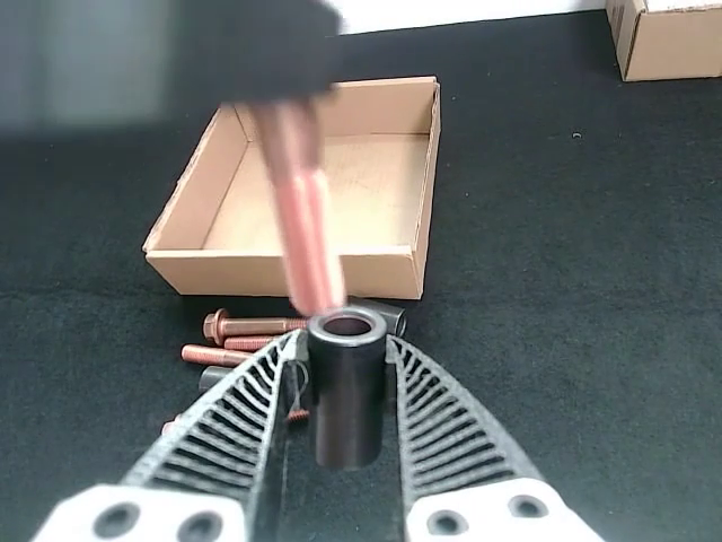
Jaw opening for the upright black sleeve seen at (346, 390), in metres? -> 0.018
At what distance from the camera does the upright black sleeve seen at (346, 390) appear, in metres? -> 0.119
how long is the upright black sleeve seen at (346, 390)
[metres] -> 0.040
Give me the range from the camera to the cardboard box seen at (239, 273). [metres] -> 0.300
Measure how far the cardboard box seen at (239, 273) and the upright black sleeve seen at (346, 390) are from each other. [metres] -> 0.195
